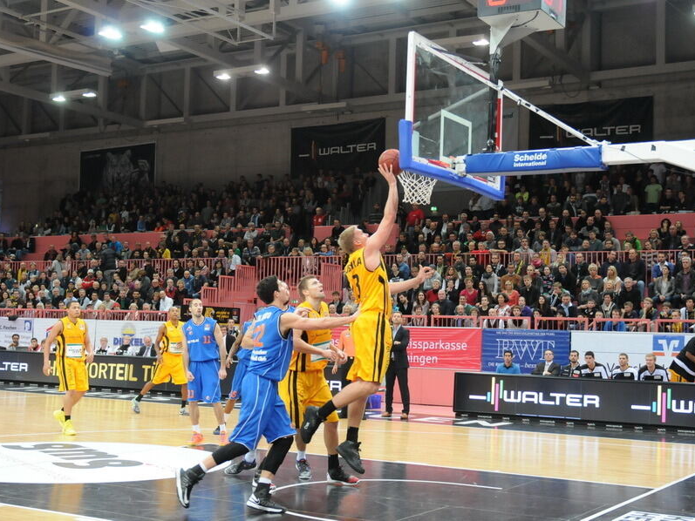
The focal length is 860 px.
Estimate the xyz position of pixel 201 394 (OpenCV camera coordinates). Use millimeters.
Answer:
(-2014, 1851, 11880)

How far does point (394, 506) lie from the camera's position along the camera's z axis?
23.9 ft

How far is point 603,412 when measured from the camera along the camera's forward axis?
1498 centimetres

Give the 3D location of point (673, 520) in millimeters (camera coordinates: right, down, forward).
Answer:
(2626, 2096, 6922)

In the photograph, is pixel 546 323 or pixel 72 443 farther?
pixel 546 323

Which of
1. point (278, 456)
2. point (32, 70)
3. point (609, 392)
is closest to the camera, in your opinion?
point (278, 456)

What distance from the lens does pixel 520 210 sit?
24.5 m

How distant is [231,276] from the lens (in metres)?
25.8

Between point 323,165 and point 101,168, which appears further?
point 101,168

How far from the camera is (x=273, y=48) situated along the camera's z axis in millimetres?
30137

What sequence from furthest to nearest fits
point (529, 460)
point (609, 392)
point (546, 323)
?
point (546, 323) > point (609, 392) > point (529, 460)

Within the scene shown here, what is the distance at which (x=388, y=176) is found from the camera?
8196 millimetres

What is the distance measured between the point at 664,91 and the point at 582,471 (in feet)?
65.2

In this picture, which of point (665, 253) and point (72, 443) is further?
point (665, 253)

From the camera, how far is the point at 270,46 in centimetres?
2996

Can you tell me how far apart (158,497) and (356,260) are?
2.76 m

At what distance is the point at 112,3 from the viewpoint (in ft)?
78.3

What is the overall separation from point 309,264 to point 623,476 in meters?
16.0

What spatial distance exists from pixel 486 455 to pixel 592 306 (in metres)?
8.01

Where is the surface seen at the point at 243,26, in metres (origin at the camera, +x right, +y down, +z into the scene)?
(-2.76, -6.22, 22.84)

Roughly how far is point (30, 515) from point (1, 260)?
2957cm

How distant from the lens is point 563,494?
26.5 ft

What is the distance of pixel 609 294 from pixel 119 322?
1269 cm
